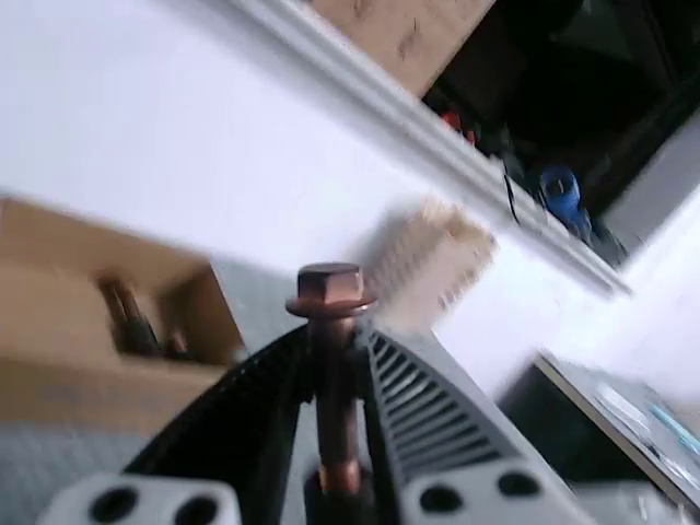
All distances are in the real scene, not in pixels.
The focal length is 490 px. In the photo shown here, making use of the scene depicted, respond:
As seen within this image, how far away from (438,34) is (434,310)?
40.9cm

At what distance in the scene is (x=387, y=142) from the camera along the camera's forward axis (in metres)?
0.686

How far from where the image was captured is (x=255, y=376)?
0.113 meters

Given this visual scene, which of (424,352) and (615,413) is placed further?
(615,413)

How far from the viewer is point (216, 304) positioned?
0.422m

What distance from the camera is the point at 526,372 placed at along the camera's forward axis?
54.15 inches

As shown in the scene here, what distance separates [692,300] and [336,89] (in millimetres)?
1541

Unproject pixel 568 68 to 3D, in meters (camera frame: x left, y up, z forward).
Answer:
(-0.614, 0.545, 1.395)

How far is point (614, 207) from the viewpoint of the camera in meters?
1.451

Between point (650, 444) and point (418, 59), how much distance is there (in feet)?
3.525

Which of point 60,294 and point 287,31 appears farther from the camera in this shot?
point 287,31

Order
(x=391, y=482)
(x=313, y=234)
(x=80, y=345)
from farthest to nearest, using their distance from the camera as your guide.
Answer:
(x=313, y=234)
(x=80, y=345)
(x=391, y=482)

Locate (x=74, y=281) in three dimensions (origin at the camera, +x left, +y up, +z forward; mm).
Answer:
(215, -15, 386)

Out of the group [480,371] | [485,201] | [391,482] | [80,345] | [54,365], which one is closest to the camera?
[391,482]

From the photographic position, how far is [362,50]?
598 mm

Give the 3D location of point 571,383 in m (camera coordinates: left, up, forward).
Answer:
(-0.562, -0.309, 1.259)

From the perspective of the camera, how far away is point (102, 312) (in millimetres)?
378

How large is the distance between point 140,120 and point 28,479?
1.148 ft

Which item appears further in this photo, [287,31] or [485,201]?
[485,201]

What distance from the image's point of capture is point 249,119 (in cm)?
55.0

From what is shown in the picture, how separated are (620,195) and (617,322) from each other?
1.240 feet

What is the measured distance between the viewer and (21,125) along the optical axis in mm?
427

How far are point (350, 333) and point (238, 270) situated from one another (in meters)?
0.493
